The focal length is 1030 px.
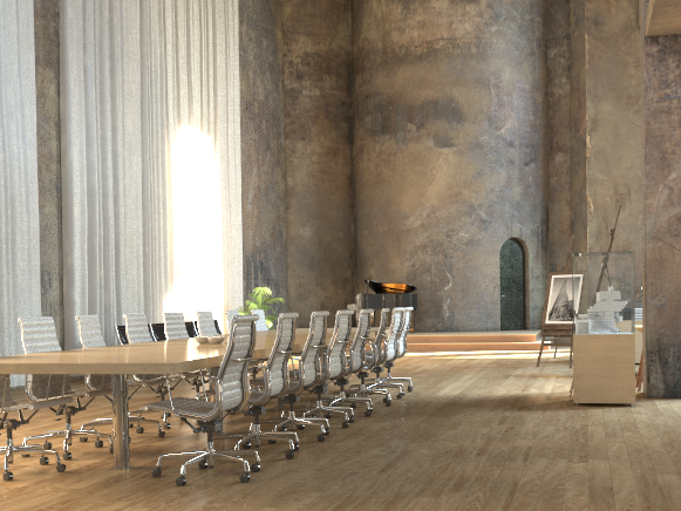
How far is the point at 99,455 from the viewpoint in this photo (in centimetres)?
741

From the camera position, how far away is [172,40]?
18932 millimetres

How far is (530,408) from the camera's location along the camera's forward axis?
10246 mm

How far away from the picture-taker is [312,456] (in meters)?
7.21

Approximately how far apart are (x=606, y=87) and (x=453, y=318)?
8.40 m

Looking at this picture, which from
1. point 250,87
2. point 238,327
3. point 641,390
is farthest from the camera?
point 250,87

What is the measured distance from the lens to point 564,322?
16461mm

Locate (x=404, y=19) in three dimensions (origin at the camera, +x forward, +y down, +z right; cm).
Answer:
(2575, -572, 156)

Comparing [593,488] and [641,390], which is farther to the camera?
[641,390]

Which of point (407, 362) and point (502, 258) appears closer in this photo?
point (407, 362)

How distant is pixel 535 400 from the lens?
36.4 ft

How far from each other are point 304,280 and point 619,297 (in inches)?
312

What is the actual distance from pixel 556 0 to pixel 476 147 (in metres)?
4.62

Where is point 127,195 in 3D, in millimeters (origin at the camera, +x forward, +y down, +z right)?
(16773, -972, -3471)

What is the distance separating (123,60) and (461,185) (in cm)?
1064

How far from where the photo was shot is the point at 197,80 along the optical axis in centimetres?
2010

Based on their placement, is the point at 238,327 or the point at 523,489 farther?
the point at 238,327

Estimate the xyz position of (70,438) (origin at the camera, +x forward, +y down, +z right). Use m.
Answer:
(7.53, 1.37, -2.01)

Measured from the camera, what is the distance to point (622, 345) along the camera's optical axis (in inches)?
406

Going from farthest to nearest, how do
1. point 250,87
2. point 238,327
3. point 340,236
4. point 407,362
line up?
point 340,236 > point 250,87 > point 407,362 > point 238,327

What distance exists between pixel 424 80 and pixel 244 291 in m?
7.02

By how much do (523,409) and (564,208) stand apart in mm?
17000

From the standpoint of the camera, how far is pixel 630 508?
17.3ft
